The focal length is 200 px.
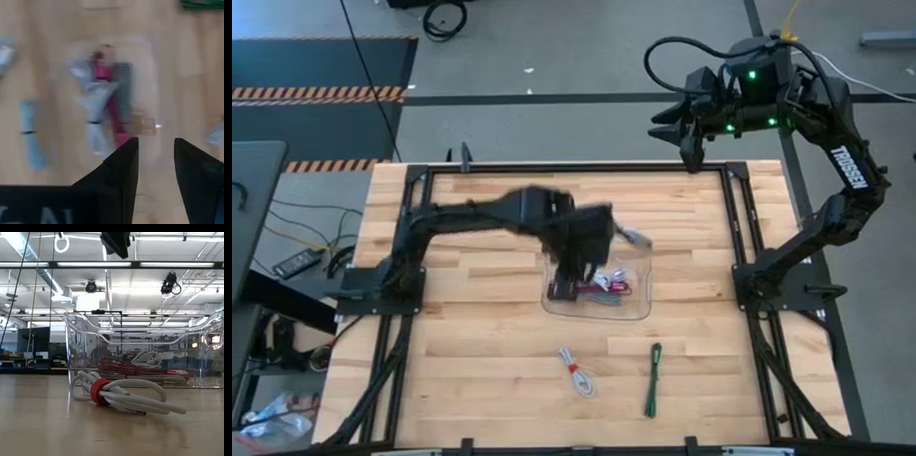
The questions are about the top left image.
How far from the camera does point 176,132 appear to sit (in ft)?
1.07

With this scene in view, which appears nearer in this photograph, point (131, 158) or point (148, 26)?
point (131, 158)

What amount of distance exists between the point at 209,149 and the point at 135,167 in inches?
11.29

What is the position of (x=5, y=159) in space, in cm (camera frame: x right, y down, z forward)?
(-16.5, 7.5, 34.0)

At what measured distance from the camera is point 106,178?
63 millimetres

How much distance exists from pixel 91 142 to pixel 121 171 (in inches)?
10.46

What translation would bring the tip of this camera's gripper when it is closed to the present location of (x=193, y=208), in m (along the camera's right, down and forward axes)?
(0.007, 0.019, -0.030)

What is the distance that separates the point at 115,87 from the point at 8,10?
0.21 m

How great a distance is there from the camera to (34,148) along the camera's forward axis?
327 millimetres

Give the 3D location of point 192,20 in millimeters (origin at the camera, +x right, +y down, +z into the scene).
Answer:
(136, -156, 327)

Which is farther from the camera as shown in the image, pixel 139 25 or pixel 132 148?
pixel 139 25

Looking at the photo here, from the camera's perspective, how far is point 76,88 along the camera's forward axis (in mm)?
335

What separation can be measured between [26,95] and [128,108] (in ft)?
0.53

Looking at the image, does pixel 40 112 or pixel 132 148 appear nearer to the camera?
pixel 132 148

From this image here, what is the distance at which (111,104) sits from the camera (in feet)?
1.03

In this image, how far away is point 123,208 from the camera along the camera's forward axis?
2.45 inches

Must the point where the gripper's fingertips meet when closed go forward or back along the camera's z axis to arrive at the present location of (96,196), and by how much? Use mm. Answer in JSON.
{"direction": "back", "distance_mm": 71}

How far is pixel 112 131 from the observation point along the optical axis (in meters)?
0.32

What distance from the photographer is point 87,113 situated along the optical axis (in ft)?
1.09

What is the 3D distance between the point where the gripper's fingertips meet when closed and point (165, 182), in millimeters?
249

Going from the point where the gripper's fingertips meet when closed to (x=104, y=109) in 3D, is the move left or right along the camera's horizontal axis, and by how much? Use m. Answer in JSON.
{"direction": "left", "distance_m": 0.036}

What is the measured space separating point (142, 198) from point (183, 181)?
266 millimetres

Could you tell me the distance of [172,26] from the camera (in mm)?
329

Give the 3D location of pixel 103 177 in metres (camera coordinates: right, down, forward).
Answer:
(-0.002, 0.021, 0.065)

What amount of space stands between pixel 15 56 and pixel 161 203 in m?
0.34
